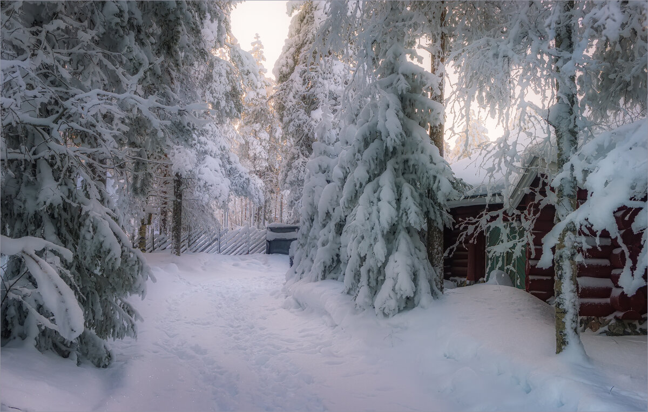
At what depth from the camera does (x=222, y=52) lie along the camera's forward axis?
20.5 meters

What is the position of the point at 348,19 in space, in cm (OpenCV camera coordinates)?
(49, -378, 755)

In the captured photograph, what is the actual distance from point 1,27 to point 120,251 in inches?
113

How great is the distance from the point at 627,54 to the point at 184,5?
709cm

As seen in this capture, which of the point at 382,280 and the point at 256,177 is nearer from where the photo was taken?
the point at 382,280

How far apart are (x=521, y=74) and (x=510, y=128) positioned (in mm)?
1039

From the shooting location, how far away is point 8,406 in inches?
123

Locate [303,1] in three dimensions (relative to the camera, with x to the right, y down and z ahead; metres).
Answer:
(-0.86, -8.49, 15.45)

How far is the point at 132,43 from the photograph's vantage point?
19.1 feet

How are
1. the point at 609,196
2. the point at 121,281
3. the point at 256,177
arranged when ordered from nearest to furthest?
the point at 609,196 → the point at 121,281 → the point at 256,177

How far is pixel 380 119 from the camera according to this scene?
7508 mm

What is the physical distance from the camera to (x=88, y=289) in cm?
492

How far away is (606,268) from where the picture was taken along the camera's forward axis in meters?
7.56

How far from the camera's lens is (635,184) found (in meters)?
3.98

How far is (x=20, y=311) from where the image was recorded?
444 cm

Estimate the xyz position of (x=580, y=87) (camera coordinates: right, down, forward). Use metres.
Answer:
(3.77, -1.74, 5.48)

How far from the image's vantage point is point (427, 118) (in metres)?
7.84

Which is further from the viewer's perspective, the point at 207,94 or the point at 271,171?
the point at 271,171

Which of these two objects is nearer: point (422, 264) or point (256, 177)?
point (422, 264)

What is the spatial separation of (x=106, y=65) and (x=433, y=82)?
5.97m

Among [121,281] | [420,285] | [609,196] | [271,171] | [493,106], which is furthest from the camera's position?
[271,171]

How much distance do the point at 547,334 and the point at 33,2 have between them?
851 centimetres

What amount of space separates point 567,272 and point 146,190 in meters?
9.29
